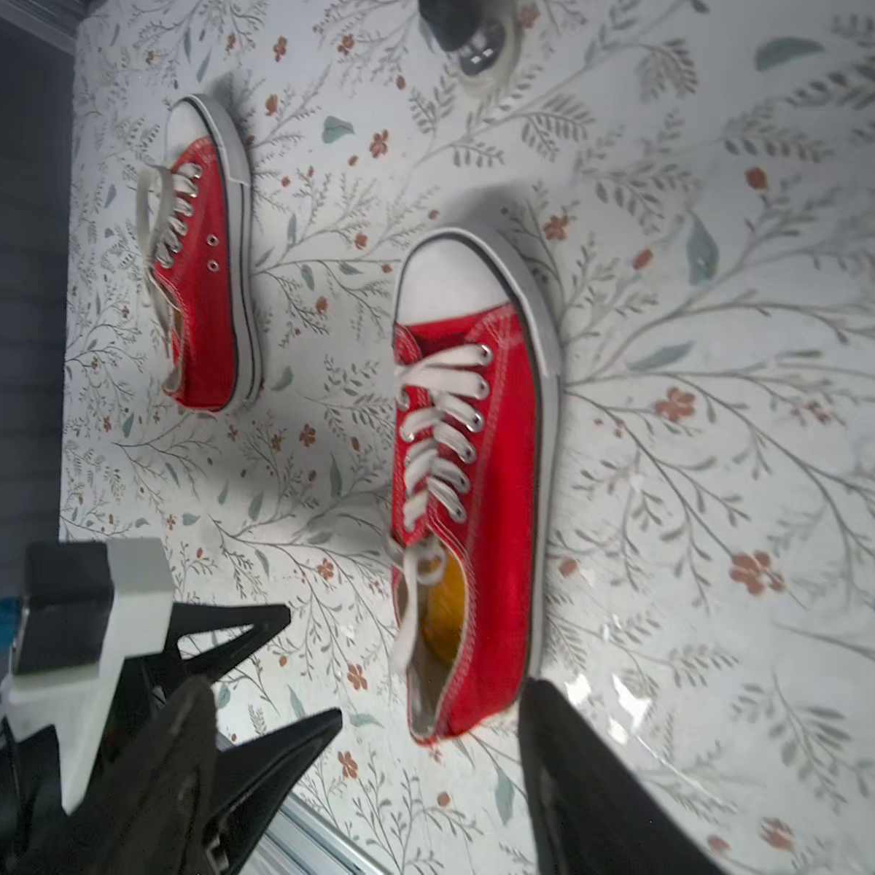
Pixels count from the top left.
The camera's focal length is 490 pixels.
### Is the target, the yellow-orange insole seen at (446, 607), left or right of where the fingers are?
The yellow-orange insole seen at (446, 607) lies to the gripper's right.

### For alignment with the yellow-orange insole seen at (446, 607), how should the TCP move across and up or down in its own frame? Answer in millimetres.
The alignment correction needed for the yellow-orange insole seen at (446, 607) in the tool frame is 35 mm right and 94 mm down.

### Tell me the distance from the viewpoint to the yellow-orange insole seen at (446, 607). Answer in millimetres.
The estimated depth of the yellow-orange insole seen at (446, 607) from the camera is 243 mm.

